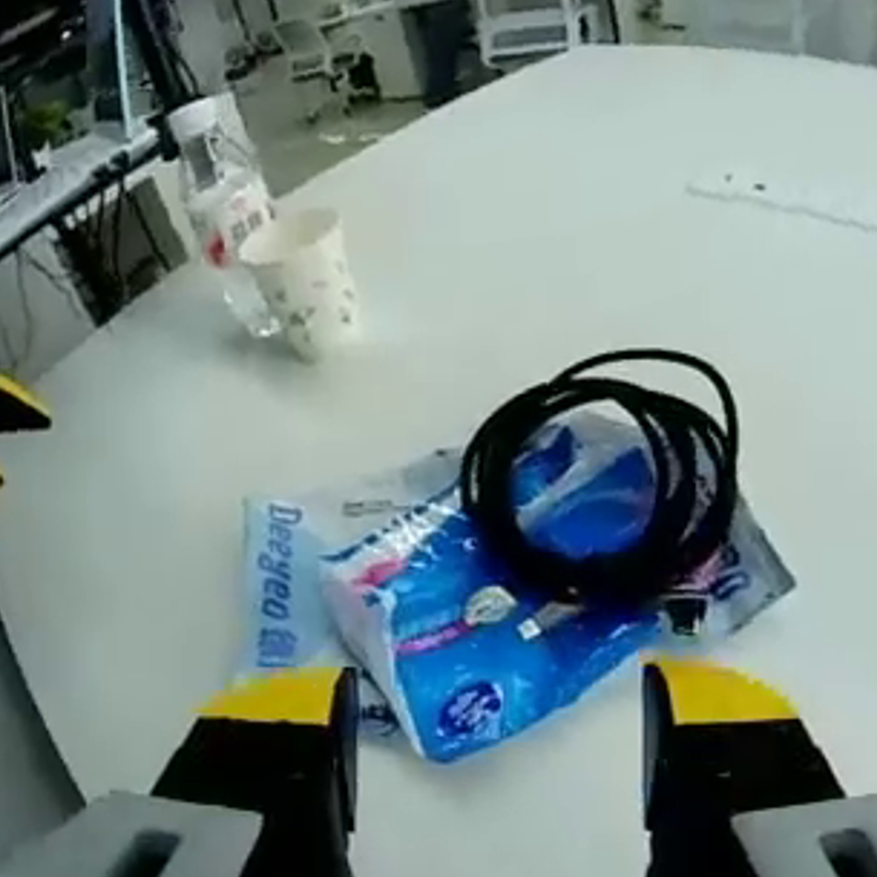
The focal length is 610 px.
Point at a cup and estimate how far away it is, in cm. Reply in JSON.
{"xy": [323, 286], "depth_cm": 35.7}
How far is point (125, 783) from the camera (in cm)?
19.2
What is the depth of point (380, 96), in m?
4.221
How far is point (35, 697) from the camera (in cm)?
22.9
